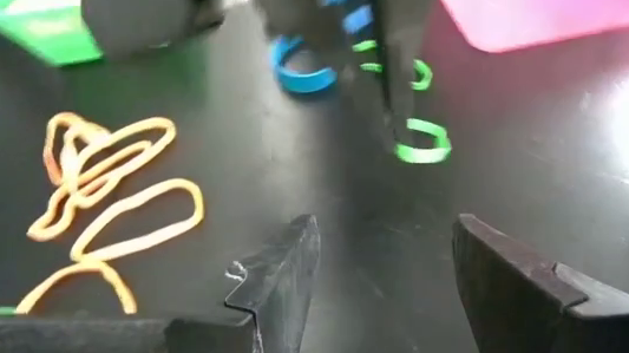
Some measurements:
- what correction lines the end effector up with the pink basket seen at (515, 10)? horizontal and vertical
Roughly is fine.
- Right 10 centimetres, then up 7 centimetres
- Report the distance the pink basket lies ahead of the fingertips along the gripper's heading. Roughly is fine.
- 18 centimetres
